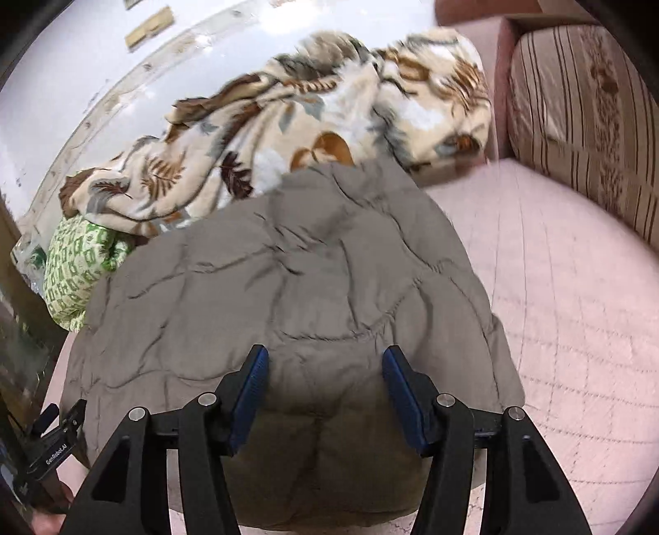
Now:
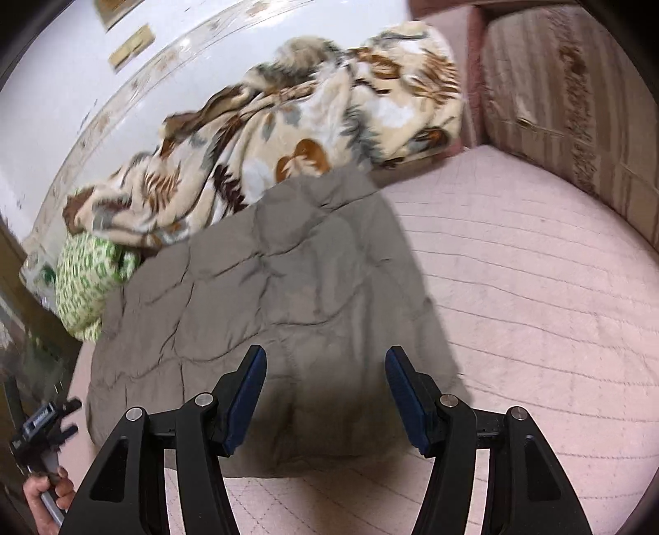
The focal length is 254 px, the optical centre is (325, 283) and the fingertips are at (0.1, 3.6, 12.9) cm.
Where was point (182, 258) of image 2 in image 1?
[176, 247]
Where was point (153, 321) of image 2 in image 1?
[137, 320]
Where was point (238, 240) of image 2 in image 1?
[248, 230]
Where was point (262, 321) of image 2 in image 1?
[276, 332]
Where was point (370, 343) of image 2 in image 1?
[427, 363]
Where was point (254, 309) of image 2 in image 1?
[265, 316]
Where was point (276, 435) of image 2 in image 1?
[295, 480]
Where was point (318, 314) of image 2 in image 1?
[351, 324]
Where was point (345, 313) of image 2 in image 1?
[388, 323]
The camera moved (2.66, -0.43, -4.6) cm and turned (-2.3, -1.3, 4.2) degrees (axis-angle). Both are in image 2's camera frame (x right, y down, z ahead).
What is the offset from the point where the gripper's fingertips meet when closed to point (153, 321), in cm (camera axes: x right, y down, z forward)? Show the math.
Match in image 1: (137, 320)
Lens distortion: too large to triangulate
Estimated depth ≈ 25.6 cm
Right of the camera ≈ -21.0 cm
Down from the camera ≈ 4.7 cm
From the fingertips = (right, down, depth) - fingertips = (-21.0, 4.7, 25.6) - (0.1, 3.6, 12.9) = (-21.1, 1.1, 12.7) cm
Would closing now pinch that exact spot? no
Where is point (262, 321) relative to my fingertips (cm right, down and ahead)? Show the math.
Match in image 1: (276, 332)
Lens distortion: small
Corrected for the turn = (276, 332) rotated by (2.3, 1.3, -4.2) degrees = (286, 325)
Parallax in x = 286 - 262 = 24 px
Pixels from centre = 286 - 325 = -39 px
Depth = (focal length × move right - pixels from centre × move ahead) / parallax = (254 × 2.66 - (-39) × (-4.6)) / 24 = (675.64 - 179.4) / 24 = 496.24 / 24 = 20.7 cm
Right of the camera = (x - centre x) × depth / focal length = (262 - 325) × 20.7 / 254 = -5.1 cm
Down from the camera = (y - centre y) × depth / focal length = (321 - 283) × 20.7 / 254 = 3.1 cm
From the fingertips = (right, down, depth) - fingertips = (-5.1, 3.1, 20.7) - (0.1, 3.6, 12.9) = (-5.2, -0.5, 7.8) cm
Would closing now pinch that exact spot? no
